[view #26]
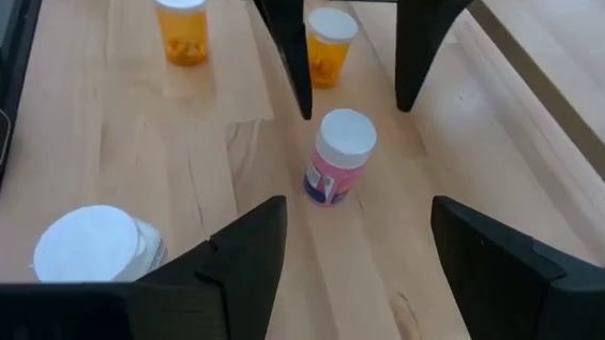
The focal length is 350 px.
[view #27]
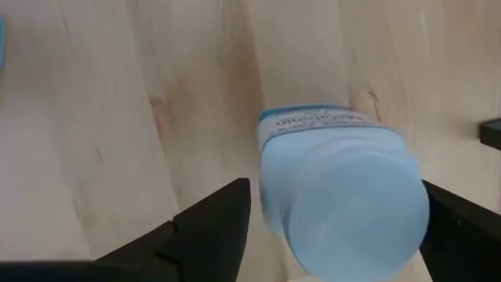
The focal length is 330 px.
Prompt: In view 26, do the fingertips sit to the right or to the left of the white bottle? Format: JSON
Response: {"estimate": "right"}

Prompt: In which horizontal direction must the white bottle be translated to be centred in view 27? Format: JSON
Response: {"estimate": "left"}

